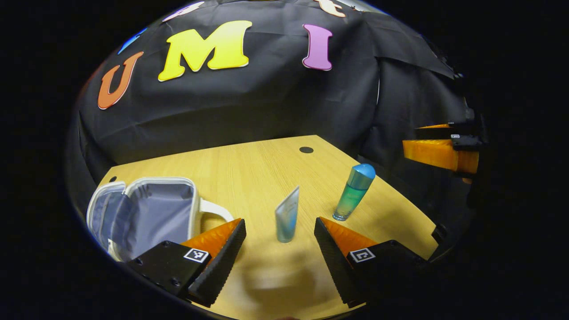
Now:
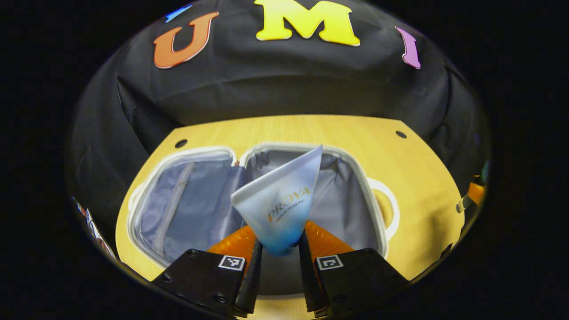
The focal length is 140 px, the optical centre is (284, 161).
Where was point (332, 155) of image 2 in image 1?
[186, 185]
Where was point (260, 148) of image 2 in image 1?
[140, 182]
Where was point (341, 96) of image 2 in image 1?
[232, 124]
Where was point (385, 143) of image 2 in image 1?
[276, 163]
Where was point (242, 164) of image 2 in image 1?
[126, 194]
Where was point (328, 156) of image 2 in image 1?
[185, 185]
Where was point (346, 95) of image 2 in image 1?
[237, 121]
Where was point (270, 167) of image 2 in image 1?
[153, 197]
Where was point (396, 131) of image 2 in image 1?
[301, 148]
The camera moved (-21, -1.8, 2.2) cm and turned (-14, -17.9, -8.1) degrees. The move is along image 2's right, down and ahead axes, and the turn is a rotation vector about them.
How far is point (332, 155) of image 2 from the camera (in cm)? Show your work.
Match in image 1: (186, 185)
Lens distortion: too large to triangulate
Depth ≈ 26.5 cm
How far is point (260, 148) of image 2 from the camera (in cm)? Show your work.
Match in image 1: (140, 182)
Lens distortion: too large to triangulate
Depth ≈ 26.5 cm
